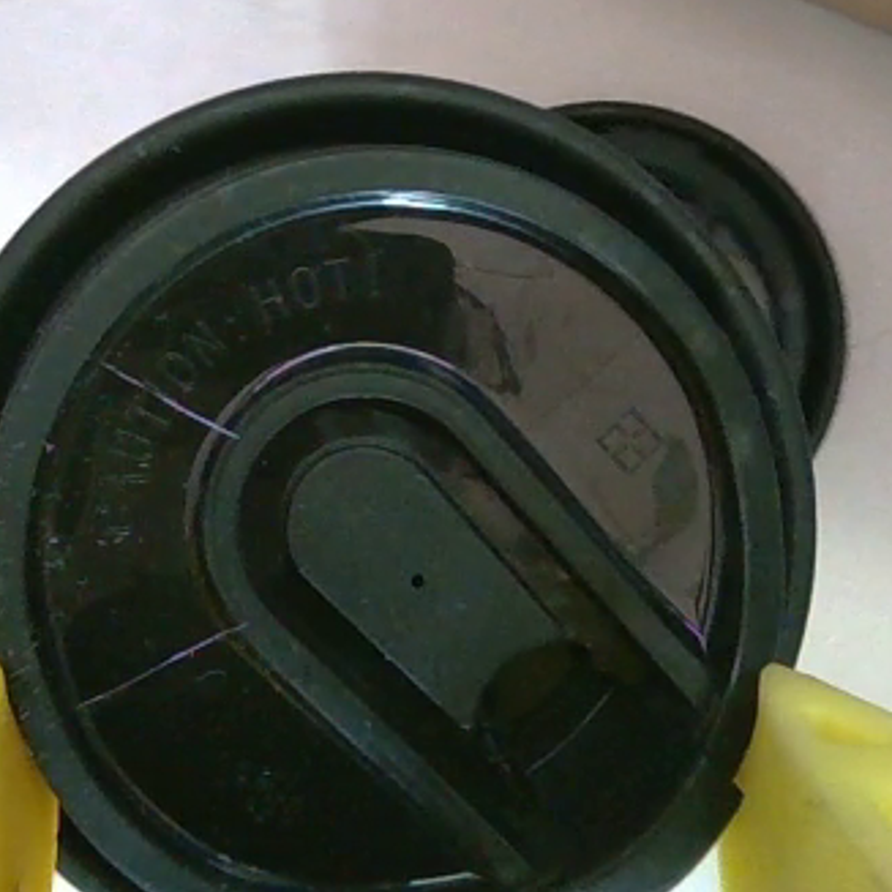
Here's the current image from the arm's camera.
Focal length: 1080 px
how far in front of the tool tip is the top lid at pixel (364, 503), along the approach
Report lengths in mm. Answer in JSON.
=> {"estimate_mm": 6}
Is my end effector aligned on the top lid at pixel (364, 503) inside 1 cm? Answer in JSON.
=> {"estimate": false}
